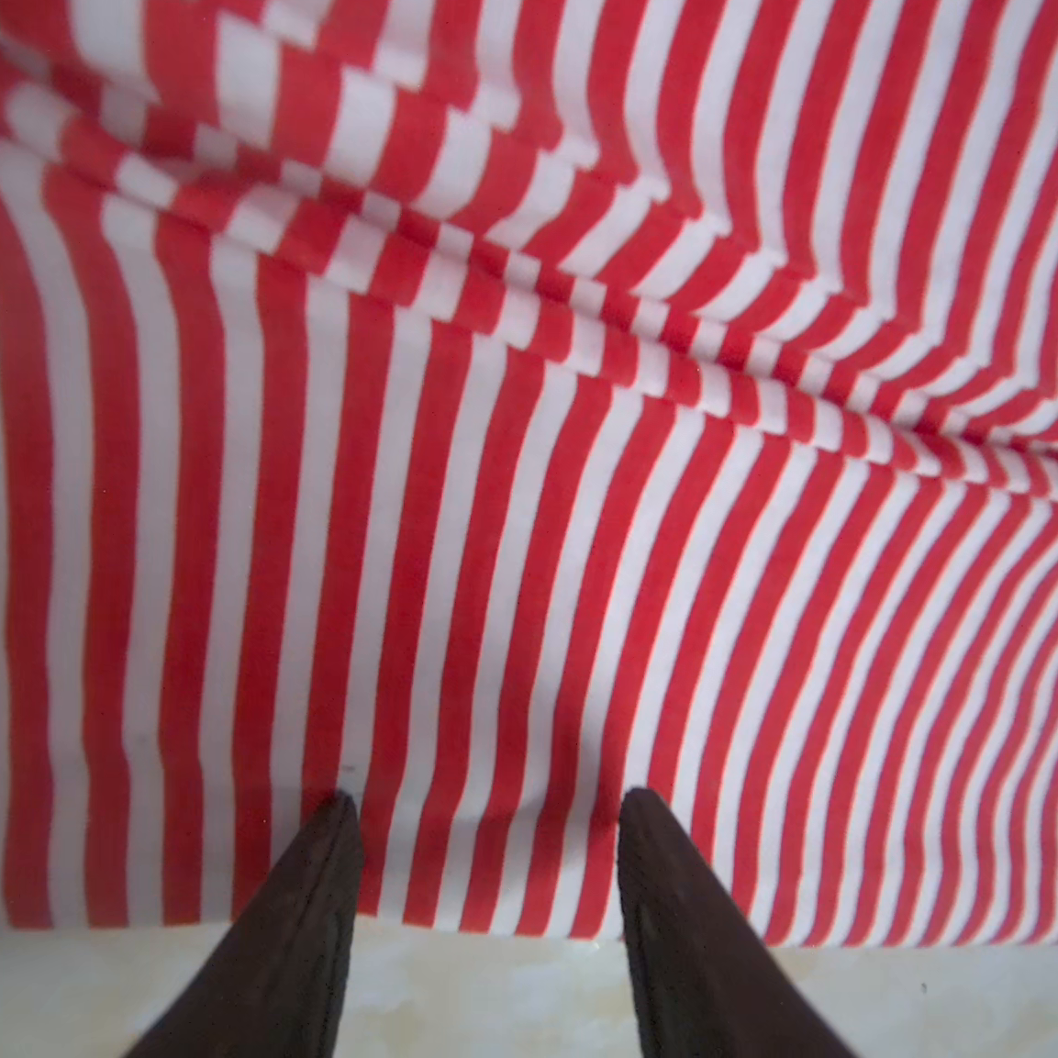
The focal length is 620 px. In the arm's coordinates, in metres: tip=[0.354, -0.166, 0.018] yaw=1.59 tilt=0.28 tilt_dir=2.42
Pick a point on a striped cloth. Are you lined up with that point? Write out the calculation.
Striped cloth: at (449, 435)
Where the gripper would land: (473, 828)
Gap right in the image: about -0.003 m
Gap up in the image: about 0.059 m
Image right, in the arm's axes = (cos(yaw), sin(yaw)) = (cos(1.59), sin(1.59)) = (-0.019, 1.000)
Image up, in the arm's axes = (-sin(yaw), cos(yaw)) = (-1.000, -0.019)
Move = gap right * image right + gap up * image up = -0.003 * (-0.019, 1.000) + 0.059 * (-1.000, -0.019) = (-0.059, -0.004) m
New position = tip + move = (0.354, -0.166) + (-0.059, -0.004) = (0.295, -0.170) m
Length of the move = sqrt((-0.059)^2 + (-0.004)^2) = 0.059 m
Lined up (within 0.02 m)? 0.059 >= 0.02, so no
